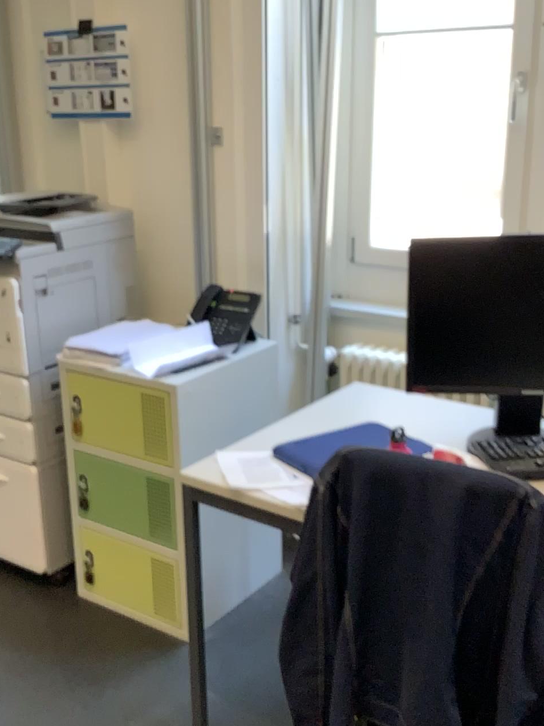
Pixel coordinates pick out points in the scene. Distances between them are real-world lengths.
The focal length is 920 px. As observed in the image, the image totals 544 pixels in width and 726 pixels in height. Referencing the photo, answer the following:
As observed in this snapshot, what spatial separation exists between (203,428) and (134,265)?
2.78 feet

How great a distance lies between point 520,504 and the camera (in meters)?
1.50

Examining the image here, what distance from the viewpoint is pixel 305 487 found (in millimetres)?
2006

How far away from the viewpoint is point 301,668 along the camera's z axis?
1738 millimetres

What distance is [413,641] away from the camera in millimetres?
1531

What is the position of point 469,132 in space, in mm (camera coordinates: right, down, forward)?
(632, -741, 2999)

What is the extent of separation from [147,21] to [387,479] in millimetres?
2014

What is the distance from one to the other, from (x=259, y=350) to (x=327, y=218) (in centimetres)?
62

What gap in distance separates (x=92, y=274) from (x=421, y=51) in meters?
1.33

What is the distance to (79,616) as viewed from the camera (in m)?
2.82

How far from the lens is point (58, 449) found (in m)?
2.92

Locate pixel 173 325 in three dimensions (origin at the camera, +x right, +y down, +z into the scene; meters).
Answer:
(-0.33, -0.13, 3.12)

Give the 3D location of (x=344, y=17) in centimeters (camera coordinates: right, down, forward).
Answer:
(24, -115, 307)

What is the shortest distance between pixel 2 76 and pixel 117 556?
1.91 m

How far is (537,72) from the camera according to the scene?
2783mm

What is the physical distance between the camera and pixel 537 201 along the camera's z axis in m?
2.86

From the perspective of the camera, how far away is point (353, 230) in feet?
10.8
